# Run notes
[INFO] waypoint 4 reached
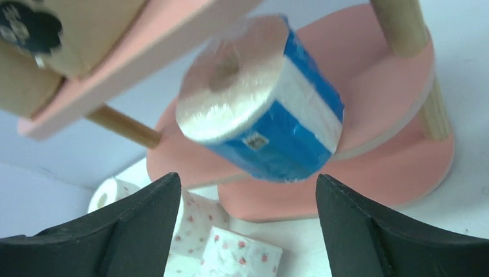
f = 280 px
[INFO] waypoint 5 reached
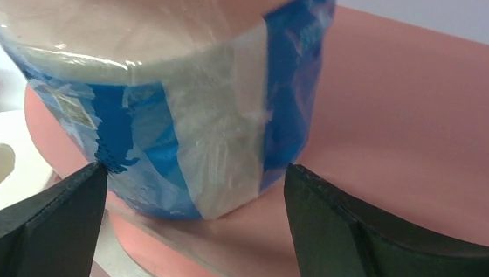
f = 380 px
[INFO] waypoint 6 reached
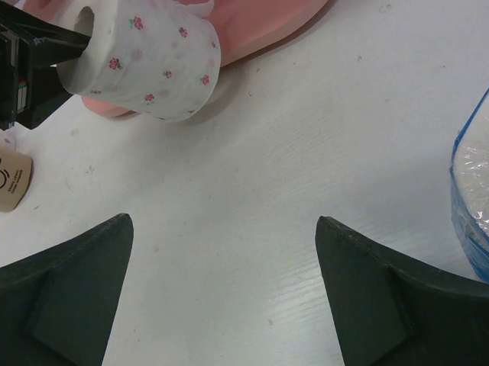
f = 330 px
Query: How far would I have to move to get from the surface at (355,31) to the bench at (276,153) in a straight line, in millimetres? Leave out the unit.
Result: 136
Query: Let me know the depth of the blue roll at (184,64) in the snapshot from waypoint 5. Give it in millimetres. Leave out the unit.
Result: 89
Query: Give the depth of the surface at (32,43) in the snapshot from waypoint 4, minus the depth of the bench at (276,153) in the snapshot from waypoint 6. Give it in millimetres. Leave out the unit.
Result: -135
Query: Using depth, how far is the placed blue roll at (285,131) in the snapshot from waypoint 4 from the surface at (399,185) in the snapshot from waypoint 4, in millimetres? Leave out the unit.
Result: 241
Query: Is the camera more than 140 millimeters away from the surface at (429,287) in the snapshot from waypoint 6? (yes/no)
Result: No.
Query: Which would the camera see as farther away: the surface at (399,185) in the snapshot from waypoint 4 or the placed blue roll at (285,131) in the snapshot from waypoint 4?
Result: surface at (399,185) in the snapshot from waypoint 4
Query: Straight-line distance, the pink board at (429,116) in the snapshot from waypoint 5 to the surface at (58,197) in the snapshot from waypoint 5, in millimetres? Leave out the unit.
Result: 174
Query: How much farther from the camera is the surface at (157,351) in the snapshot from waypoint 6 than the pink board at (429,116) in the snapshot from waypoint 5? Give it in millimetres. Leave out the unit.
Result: 107
